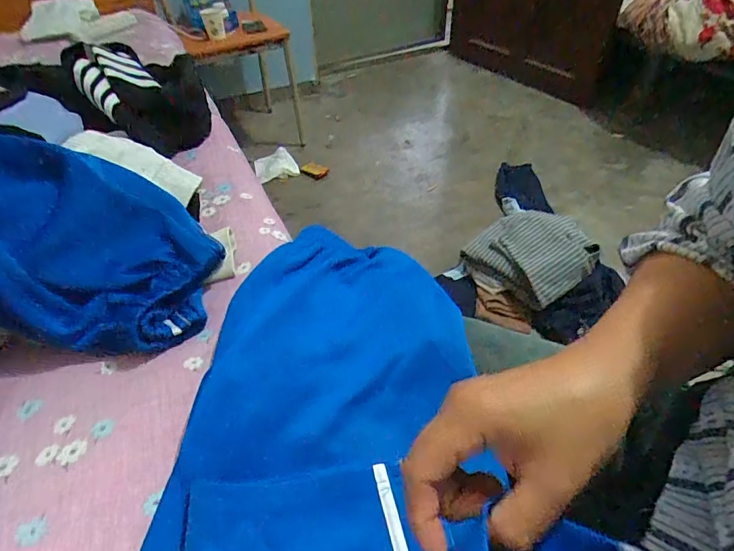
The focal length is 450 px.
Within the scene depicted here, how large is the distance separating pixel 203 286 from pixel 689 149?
1691mm

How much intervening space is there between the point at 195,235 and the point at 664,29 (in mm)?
1818

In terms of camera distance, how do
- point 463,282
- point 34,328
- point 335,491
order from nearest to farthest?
point 335,491 → point 34,328 → point 463,282

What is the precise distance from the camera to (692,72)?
149.0cm

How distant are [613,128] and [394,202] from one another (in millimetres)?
913

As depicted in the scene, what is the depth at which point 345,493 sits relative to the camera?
372mm

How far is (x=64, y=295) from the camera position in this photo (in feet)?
1.547

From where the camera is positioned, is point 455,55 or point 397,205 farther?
point 455,55

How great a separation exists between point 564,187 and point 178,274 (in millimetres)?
1460

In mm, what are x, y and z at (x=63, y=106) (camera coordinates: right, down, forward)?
(-478, -266, 706)

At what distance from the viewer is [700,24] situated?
4.918ft

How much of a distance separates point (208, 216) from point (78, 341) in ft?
0.862

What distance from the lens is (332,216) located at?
1.568 meters

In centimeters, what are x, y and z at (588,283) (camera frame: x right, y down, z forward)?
(56.2, 2.0, 113.1)

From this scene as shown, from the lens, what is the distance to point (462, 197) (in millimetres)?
1678

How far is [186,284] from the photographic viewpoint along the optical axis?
521 millimetres

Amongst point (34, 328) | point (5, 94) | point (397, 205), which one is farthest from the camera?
point (397, 205)

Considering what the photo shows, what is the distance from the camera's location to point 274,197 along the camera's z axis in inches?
62.96

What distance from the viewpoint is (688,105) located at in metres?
1.508

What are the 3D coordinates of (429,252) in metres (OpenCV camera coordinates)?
(0.196, -0.071, 1.398)

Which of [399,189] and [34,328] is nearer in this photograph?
[34,328]

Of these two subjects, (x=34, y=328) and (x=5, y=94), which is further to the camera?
(x=5, y=94)

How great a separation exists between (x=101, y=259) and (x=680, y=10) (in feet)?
6.386
